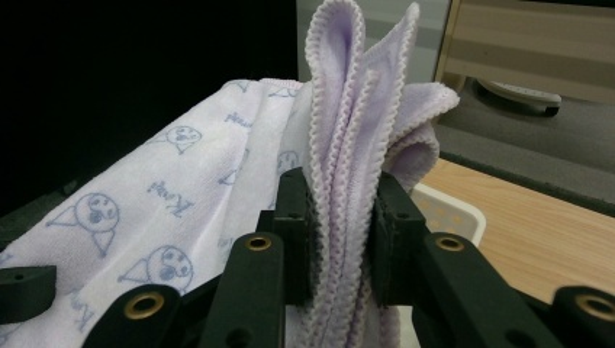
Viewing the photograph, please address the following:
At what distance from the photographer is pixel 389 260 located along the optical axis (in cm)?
7.4

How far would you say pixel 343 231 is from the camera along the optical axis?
85mm

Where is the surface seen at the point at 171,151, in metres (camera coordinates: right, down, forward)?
(-0.071, -0.012, 0.165)

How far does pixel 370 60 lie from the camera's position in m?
0.107

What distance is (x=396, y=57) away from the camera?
9.6cm

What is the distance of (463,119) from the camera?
5.191ft

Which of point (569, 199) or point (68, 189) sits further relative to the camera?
point (68, 189)

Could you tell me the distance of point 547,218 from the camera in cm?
36.3

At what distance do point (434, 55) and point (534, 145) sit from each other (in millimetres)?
619

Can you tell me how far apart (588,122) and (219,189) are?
1957 mm

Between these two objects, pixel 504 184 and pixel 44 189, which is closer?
pixel 504 184

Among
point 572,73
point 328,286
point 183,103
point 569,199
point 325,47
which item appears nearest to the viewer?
point 328,286

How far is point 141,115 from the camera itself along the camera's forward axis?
1.359 meters

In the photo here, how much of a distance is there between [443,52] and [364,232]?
138.6 cm

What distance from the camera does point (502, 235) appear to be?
0.347m

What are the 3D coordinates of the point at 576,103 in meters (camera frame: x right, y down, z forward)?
(1.411, -0.366, 1.637)

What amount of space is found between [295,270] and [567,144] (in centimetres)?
175.6
